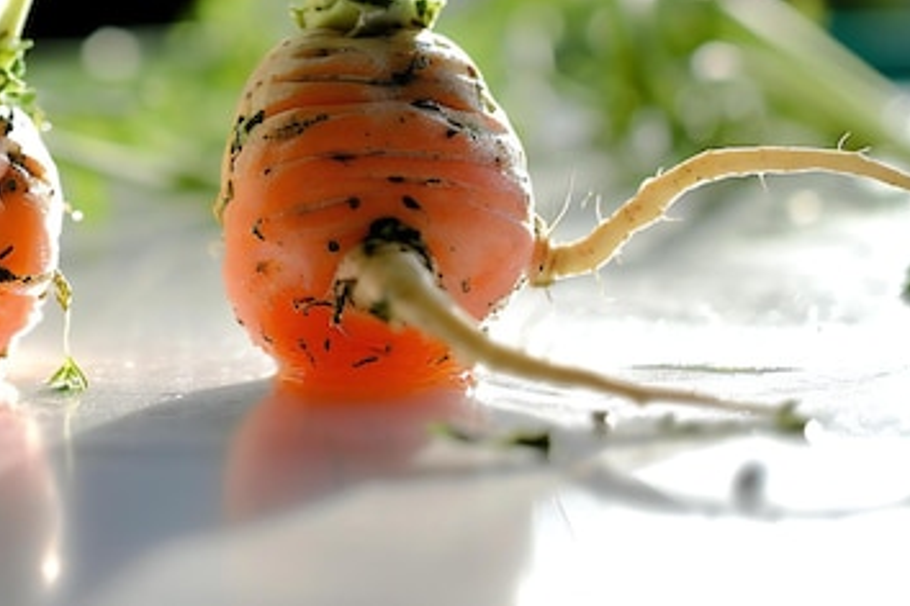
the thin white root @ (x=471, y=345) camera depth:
29.1 cm
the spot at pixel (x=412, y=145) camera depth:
32.0 cm
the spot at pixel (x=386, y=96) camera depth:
32.3 cm
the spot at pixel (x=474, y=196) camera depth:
32.1 cm
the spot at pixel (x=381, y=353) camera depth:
32.2 cm
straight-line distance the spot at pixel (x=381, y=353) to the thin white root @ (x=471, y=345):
3.2 cm
